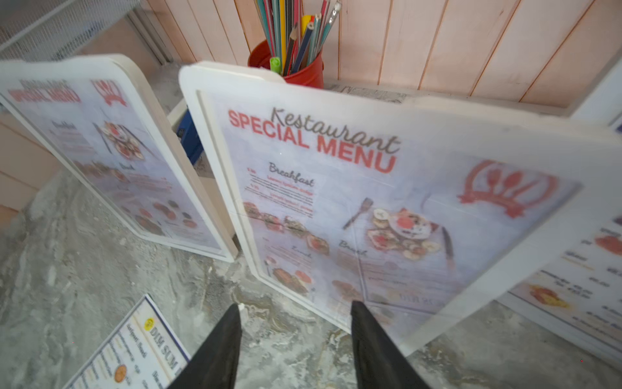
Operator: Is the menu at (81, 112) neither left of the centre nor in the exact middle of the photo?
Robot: no
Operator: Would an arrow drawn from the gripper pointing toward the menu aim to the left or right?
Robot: left
